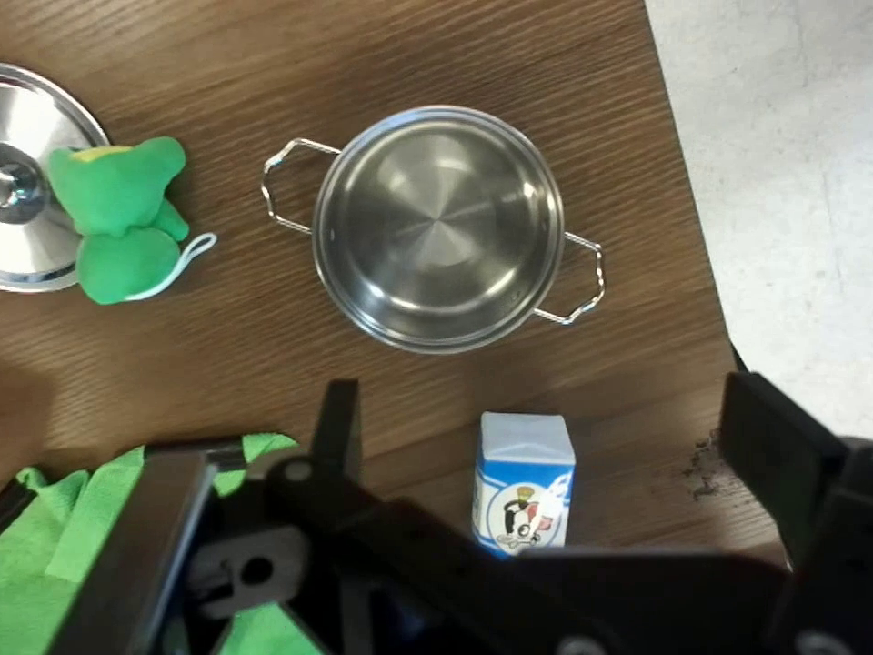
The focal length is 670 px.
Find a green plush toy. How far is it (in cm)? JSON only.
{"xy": [109, 178], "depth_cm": 26.4}
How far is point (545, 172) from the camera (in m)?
0.262
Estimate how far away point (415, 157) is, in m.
0.280
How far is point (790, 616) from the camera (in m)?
0.073
